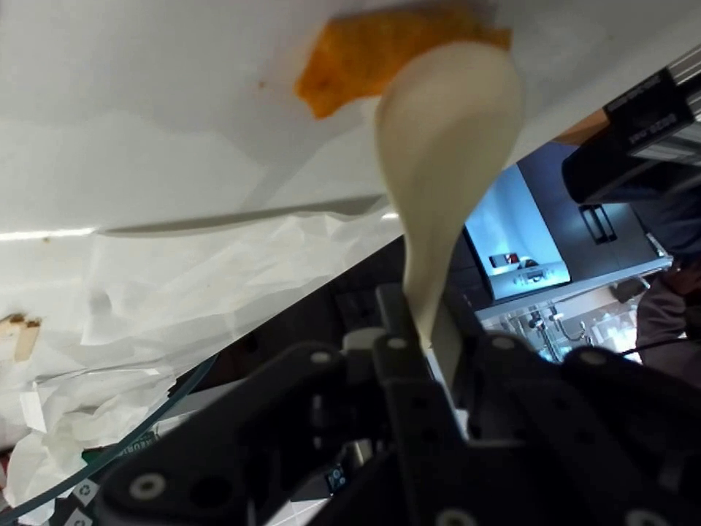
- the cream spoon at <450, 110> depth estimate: 13.8cm
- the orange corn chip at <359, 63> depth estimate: 12.1cm
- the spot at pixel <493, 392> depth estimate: 11.5cm
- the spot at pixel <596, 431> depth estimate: 9.3cm
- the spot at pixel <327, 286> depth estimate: 151.0cm
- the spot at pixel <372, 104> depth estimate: 14.5cm
